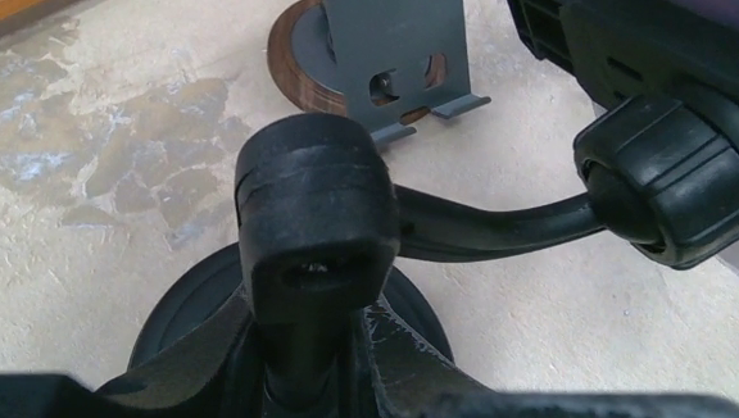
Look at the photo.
1. Distance of the point at (241, 30) from the lens? Give it in centimeters.
28.0 centimeters.
2. Quick one: depth of the point at (288, 148)? Give it in centimeters.
7.3 centimeters.
3. depth from camera for the point at (82, 63)
Give it in centimeters.
25.1 centimeters.
4. Is the point at (689, 114) or the point at (73, 82) the nearer one?
The point at (689, 114).
5. what is distance of the point at (517, 162) to the camera
Give it in centimeters.
26.9 centimeters.
6. camera to the point at (169, 154) distance pls
Give it in centimeters.
23.5 centimeters.
